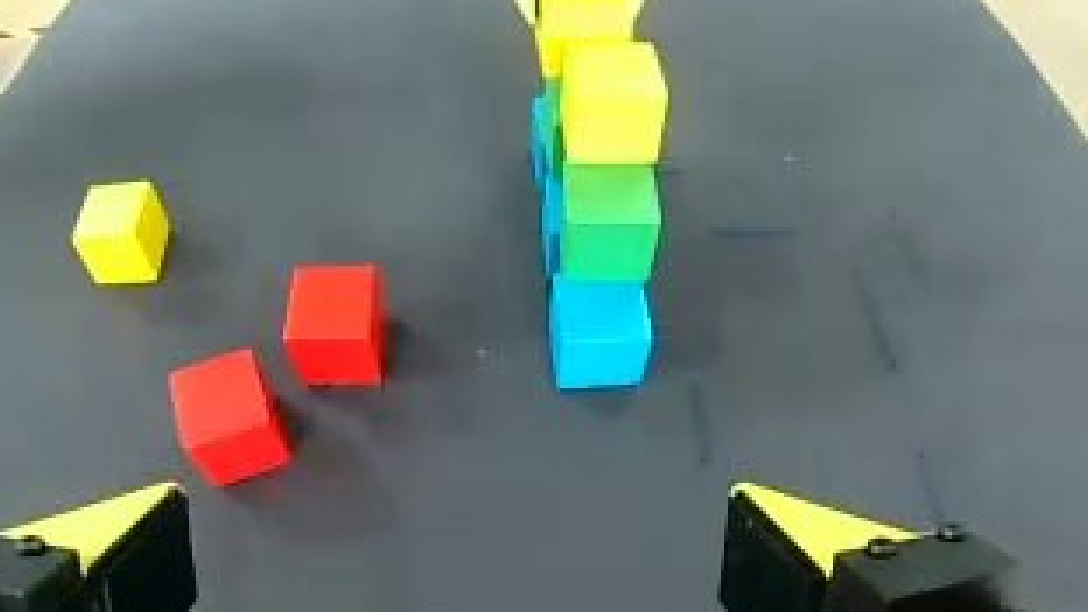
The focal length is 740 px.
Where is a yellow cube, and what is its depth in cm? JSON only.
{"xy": [124, 225], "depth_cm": 27.2}
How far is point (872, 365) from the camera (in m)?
0.25
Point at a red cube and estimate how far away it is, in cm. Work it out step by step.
Pixel: (334, 323)
Endpoints: (334, 267), (334, 382)
Apparent span = 382 - 267 = 115 px
Real span ≈ 4.0 cm
Distance from the camera = focal length × real span / apparent span = 740 × 4.0 / 115 = 25.7 cm
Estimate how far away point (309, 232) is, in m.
0.31
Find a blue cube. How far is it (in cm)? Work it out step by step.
Pixel: (596, 316)
Endpoints: (550, 333), (652, 333)
Apparent span = 652 - 550 = 102 px
Real span ≈ 3.3 cm
Distance from the camera = focal length × real span / apparent span = 740 × 3.3 / 102 = 23.9 cm
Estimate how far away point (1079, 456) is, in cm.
21.5
